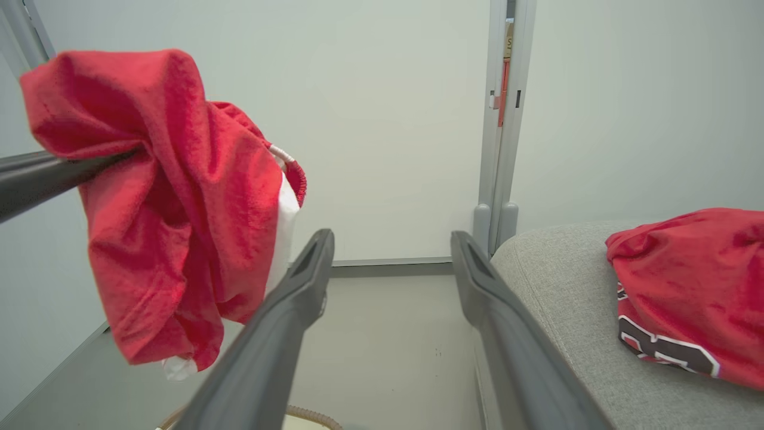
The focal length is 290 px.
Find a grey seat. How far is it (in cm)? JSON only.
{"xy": [555, 270], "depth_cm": 33.8}
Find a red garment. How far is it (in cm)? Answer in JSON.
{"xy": [685, 260], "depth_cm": 19.8}
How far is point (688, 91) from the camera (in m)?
0.57
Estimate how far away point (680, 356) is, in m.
0.19
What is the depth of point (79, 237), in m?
0.63
